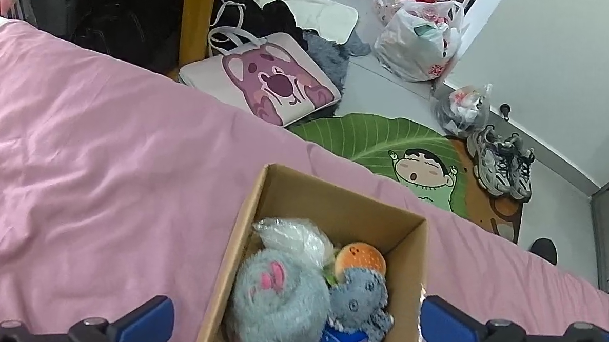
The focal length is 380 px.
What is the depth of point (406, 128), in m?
1.177
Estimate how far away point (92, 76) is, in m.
0.398
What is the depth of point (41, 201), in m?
0.319
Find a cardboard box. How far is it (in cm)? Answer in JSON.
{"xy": [349, 216], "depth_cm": 34.2}
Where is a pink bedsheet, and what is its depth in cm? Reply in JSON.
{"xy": [72, 184], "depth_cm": 34.0}
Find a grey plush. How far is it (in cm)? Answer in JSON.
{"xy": [357, 300], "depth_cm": 31.5}
